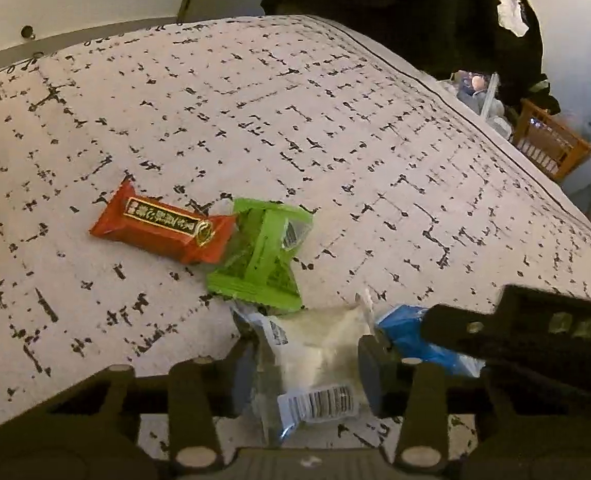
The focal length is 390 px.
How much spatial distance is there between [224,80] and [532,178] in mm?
384

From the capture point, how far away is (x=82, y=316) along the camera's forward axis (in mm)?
145

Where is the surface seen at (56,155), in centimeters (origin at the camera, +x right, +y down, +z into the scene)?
(-14.4, -5.1, 19.5)

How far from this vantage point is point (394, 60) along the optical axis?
0.473 metres

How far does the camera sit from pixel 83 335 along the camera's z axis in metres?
0.140

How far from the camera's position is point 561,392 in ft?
0.235

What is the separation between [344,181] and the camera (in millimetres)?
265

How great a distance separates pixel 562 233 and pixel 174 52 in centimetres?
43.5

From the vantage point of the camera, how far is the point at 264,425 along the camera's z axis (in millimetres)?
133

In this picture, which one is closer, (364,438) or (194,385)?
(194,385)

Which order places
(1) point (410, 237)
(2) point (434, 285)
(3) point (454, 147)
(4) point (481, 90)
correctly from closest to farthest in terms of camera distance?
(2) point (434, 285) < (1) point (410, 237) < (3) point (454, 147) < (4) point (481, 90)

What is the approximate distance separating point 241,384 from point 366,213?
17.2 cm

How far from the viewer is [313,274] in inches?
8.04

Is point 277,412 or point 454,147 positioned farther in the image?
point 454,147

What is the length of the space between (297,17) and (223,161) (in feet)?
1.131

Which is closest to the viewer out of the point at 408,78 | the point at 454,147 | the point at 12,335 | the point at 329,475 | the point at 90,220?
the point at 329,475

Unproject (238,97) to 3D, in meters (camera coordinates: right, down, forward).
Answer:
(-0.046, -0.114, 0.291)

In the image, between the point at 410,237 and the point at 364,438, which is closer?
the point at 364,438

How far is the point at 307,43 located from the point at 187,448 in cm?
42.8

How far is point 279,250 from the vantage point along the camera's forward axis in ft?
0.576

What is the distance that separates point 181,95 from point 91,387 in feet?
0.797

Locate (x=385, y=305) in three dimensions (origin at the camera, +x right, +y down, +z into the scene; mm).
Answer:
(50, 36, 207)

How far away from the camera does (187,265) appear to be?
0.181 metres
